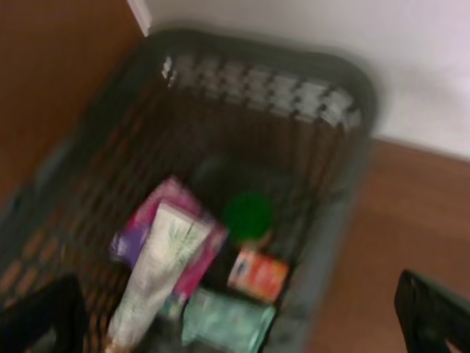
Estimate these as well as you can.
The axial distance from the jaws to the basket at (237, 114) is 15.3 in.
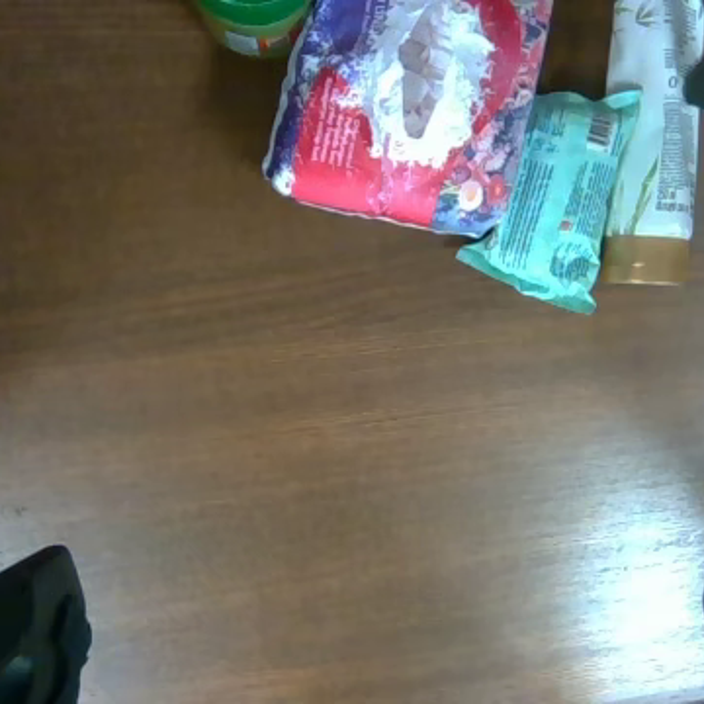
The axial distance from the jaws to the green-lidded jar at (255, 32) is 10.5 in.
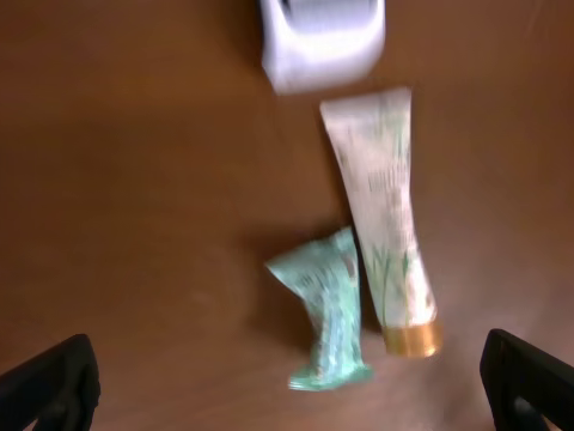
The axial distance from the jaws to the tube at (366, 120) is 9.1 in.
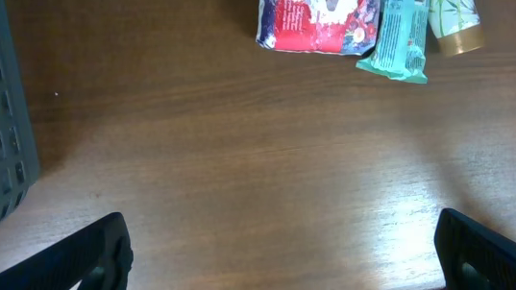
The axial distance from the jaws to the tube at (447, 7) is 12.0 in.
